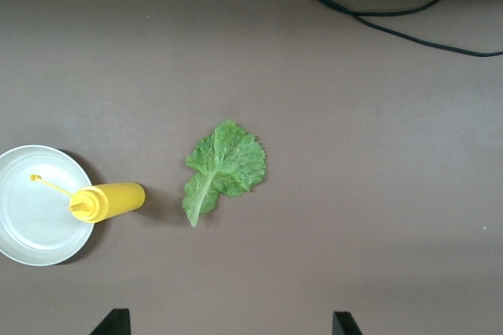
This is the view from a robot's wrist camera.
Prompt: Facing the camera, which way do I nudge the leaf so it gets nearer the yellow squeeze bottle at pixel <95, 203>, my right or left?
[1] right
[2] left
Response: 1

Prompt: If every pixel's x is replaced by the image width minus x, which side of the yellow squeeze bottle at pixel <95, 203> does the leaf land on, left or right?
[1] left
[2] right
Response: 1

